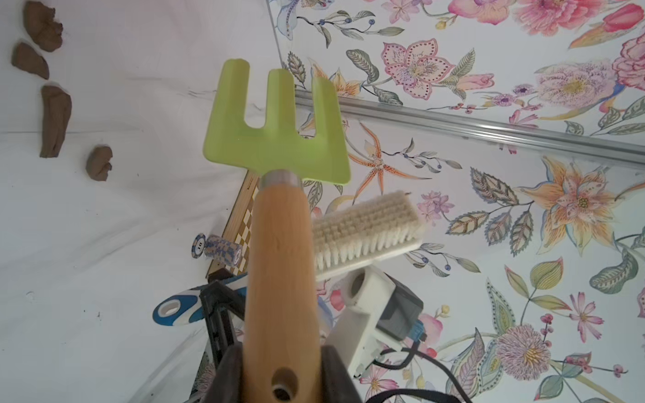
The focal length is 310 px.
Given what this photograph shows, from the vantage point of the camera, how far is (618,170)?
792 millimetres

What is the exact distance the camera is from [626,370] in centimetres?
67.6

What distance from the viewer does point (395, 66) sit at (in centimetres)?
72.2

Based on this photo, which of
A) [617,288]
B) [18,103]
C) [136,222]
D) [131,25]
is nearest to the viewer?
[18,103]

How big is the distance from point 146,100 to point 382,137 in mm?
638

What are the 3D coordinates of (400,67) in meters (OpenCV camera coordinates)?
(0.170, -0.287, 0.722)

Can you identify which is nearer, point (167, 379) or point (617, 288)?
point (167, 379)

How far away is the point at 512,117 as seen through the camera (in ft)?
2.56

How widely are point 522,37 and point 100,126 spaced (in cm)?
68.8

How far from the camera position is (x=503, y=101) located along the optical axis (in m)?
0.74

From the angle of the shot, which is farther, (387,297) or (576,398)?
(576,398)

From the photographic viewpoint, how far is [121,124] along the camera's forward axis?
0.940ft

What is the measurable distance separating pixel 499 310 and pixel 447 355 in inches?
5.62

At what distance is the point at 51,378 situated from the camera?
0.27 m

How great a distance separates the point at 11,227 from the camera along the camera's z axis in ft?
0.67

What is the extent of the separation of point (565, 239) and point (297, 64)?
2.352ft

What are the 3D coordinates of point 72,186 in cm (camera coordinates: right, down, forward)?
(-22.5, -1.3, 24.9)

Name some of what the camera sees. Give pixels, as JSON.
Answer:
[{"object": "hand trowel", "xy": [274, 147]}]
